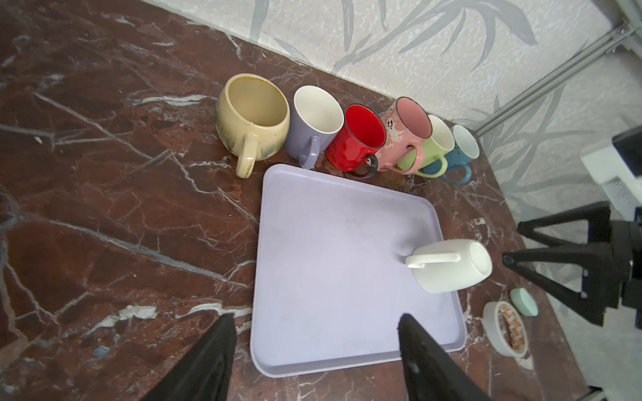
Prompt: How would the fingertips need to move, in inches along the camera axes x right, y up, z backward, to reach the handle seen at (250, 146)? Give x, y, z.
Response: [-3.4, 4.4, -7.4]

